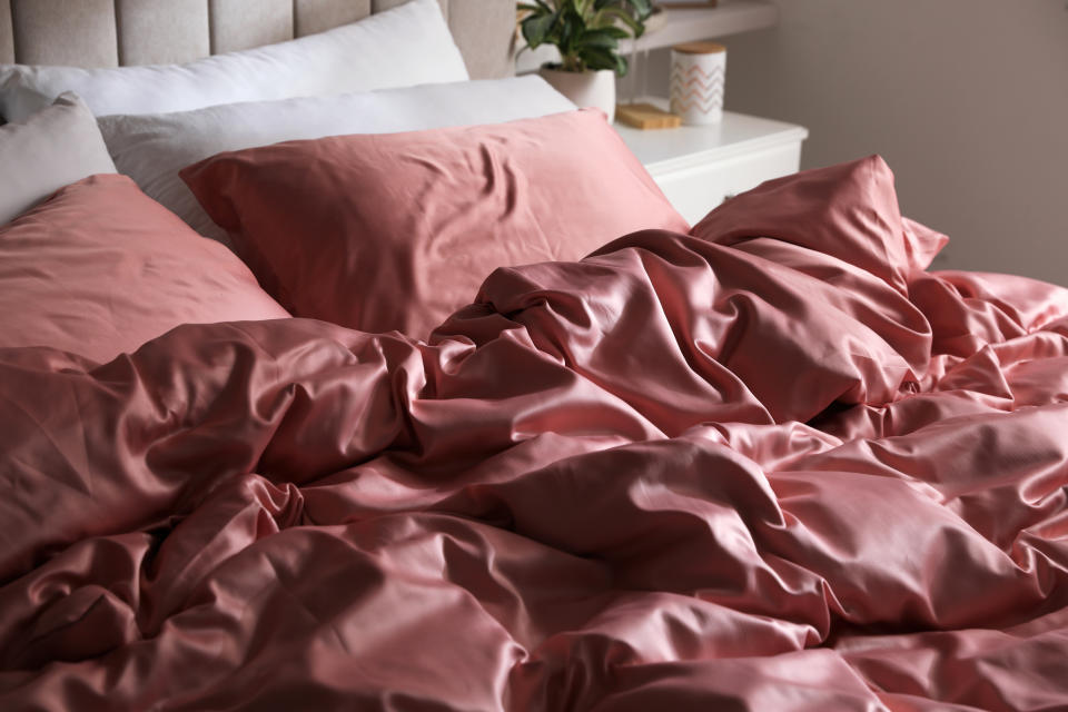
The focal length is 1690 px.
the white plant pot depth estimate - 2.99 meters.
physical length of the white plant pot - 0.14 meters.
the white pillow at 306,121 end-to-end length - 0.63 meters.
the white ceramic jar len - 0.15 meters.
